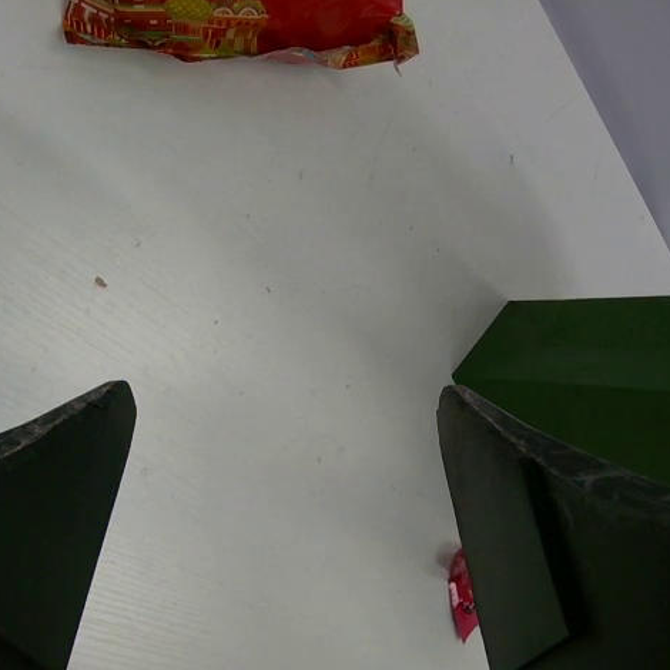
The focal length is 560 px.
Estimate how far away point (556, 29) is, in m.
0.590
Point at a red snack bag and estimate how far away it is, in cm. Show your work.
Pixel: (339, 27)
Opposite edges: (63, 27), (412, 27)
Apparent size = 412 - 63 = 349 px
True size: about 19.4 cm
Distance = focal length * true size / apparent size = 560 * 19.4 / 349 = 31.1 cm
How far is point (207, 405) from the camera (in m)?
0.330
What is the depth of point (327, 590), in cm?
38.8
